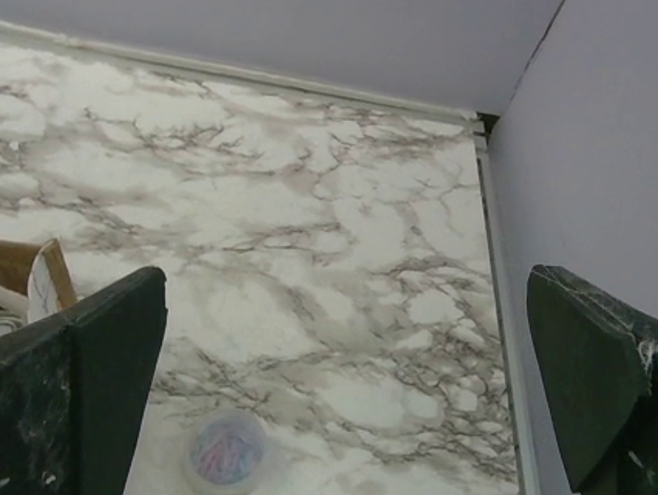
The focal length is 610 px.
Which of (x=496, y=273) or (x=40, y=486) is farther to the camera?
(x=496, y=273)

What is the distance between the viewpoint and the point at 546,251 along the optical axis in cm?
64.6

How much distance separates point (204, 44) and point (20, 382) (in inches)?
28.13

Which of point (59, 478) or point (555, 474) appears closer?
point (59, 478)

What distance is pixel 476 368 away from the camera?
1.960 ft

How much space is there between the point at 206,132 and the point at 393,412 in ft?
1.205

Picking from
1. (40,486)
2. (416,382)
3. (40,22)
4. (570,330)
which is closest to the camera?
(40,486)

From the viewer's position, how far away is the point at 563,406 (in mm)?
123

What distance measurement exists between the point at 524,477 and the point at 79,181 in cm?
51.3

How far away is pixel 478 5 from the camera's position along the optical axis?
676mm

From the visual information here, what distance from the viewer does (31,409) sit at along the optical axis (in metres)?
0.093

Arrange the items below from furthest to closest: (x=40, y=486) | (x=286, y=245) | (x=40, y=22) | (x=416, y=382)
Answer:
(x=40, y=22) → (x=286, y=245) → (x=416, y=382) → (x=40, y=486)

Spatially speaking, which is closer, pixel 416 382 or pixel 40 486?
pixel 40 486

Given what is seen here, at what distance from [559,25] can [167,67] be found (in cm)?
46.9

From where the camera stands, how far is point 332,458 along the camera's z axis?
529 millimetres

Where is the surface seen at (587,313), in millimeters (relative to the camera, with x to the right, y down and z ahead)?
(47, 12, 109)

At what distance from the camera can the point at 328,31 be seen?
71.7cm

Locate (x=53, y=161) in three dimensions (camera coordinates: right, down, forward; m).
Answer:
(-0.280, -0.088, 0.634)

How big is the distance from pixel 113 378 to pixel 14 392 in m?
0.033

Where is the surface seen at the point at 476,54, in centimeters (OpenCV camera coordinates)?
(18.4, -24.0, 73.2)

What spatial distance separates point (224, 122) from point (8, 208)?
0.239 meters

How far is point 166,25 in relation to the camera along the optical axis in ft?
2.377

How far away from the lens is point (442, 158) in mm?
743
